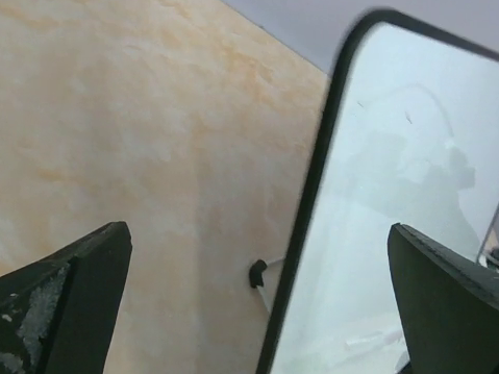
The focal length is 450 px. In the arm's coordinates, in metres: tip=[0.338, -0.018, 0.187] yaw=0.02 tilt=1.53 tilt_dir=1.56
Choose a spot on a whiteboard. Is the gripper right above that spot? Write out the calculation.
Whiteboard: pixel (433, 104)
Going straight down, the gripper lands at: (52, 352)
Gap right in the image ≈ 0.091 m
Gap up in the image ≈ 0.098 m
Image right, in the arm's axes = (cos(yaw), sin(yaw)) = (cos(0.02), sin(0.02)) = (1.000, 0.020)
Image up, in the arm's axes = (-sin(yaw), cos(yaw)) = (-0.020, 1.000)
Move = gap right × image right + gap up × image up = 0.091 × (1.000, 0.020) + 0.098 × (-0.020, 1.000) = (0.089, 0.100) m
Target = tip + move = (0.338, -0.018) + (0.089, 0.100) = (0.427, 0.082) m
Length of the move = √(0.089² + 0.100²) = 0.134 m
Lined up (within 0.02 m)? 0.134 ≥ 0.02, so no
